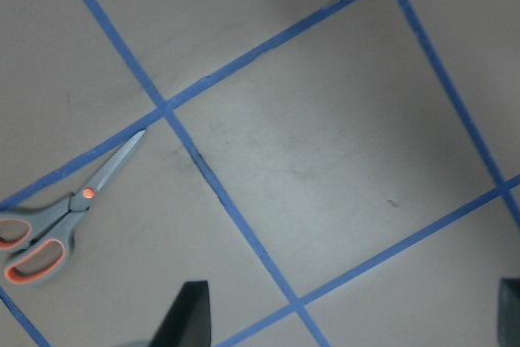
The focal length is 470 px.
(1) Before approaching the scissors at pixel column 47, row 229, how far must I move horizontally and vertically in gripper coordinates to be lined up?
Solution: 26.8 centimeters left, 7.7 centimeters down.
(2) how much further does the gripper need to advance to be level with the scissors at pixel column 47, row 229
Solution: Approx. 28.6 centimeters.
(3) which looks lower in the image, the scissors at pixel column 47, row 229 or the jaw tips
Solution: The jaw tips.
